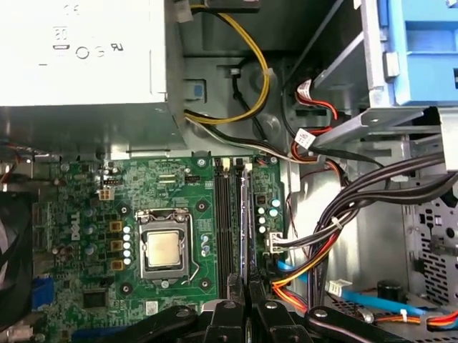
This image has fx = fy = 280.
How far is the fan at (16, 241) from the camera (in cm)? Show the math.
Real span ≈ 9.2 cm
Opposite edges: (16, 192), (16, 322)
Span in pixels = 322 - 192 = 130 px
Distance from the camera = focal length · real span / span in pixels = 280 · 9.2 / 130 = 19.8 cm
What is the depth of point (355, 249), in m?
0.31
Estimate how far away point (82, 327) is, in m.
0.26
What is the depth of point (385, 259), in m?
0.31
